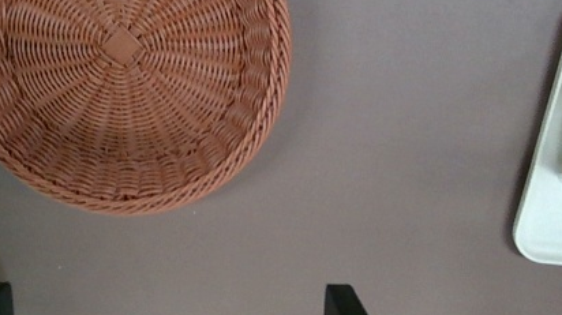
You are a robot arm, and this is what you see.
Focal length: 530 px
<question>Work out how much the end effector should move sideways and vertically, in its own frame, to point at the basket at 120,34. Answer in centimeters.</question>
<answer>left by 6.8, up by 7.8</answer>
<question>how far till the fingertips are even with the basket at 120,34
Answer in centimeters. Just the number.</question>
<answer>32.6</answer>
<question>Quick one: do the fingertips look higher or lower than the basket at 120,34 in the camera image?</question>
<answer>lower</answer>
